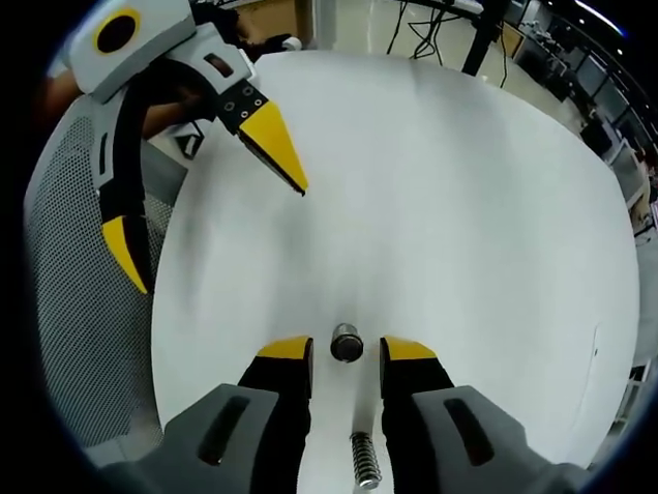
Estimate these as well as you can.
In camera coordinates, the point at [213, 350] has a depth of 14.3 cm.
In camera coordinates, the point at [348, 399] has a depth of 13.0 cm.
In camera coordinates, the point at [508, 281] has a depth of 14.8 cm.
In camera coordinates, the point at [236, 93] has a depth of 8.8 cm.
